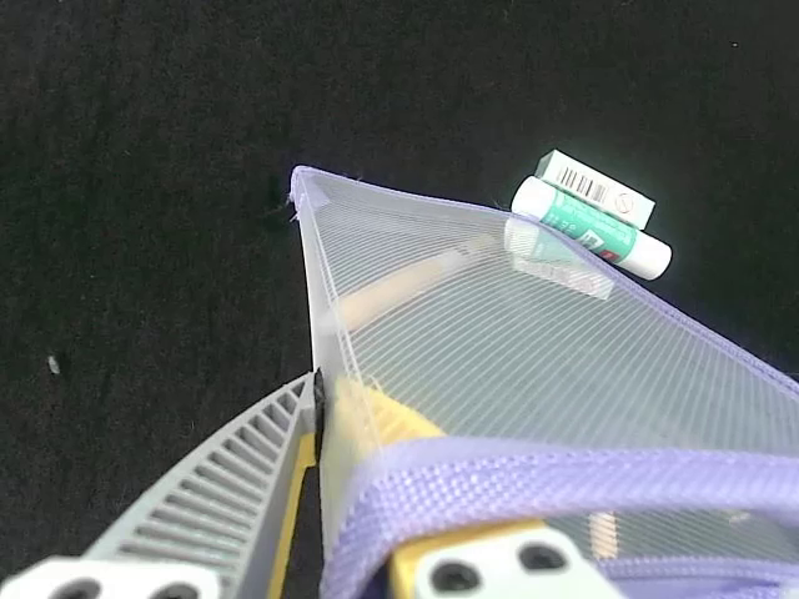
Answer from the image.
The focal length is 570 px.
If the green-and-white glue stick located at 587,227 slid into the wooden pencil located at 400,291, which way would the wooden pencil located at 400,291 get knocked from the camera's view, right or left?
Answer: left
Suppose a robot drags the green-and-white glue stick located at 587,227 a little to the right. Relative to the image, is that away from the centre or toward the centre?
Answer: away from the centre
